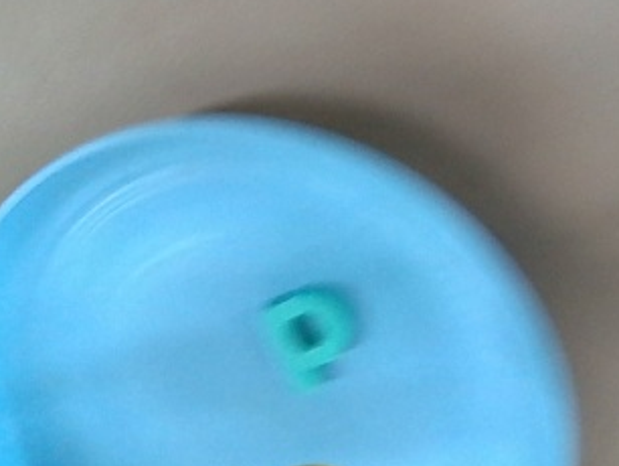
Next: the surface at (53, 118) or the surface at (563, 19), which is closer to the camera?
surface at (563, 19)

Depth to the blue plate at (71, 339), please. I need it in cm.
26.5

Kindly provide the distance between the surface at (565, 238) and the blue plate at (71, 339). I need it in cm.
16.2

